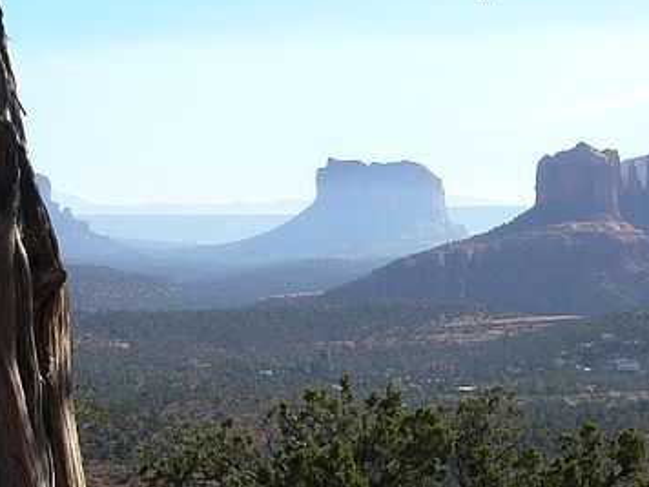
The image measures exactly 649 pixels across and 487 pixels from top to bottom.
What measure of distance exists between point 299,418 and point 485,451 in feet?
6.61

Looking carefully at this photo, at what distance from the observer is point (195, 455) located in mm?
12666

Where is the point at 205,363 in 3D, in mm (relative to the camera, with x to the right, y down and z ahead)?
(-6685, 6863, 69986)

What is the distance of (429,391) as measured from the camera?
191 feet

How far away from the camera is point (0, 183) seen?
224cm

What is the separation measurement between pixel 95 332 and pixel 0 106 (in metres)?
77.9

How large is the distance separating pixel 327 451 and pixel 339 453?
12 centimetres

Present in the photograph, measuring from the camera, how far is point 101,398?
2018 inches

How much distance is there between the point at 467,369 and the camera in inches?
2787

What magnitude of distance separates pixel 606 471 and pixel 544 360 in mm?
61904

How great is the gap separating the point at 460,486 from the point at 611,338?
217ft

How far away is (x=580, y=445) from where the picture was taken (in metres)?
12.6

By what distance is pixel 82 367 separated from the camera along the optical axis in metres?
63.6

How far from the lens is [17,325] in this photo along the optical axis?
217cm

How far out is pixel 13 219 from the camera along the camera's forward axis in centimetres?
221

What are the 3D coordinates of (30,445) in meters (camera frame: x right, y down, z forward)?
(-0.49, 0.34, 2.10)

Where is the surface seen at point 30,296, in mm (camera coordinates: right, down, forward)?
(-513, 95, 2211)
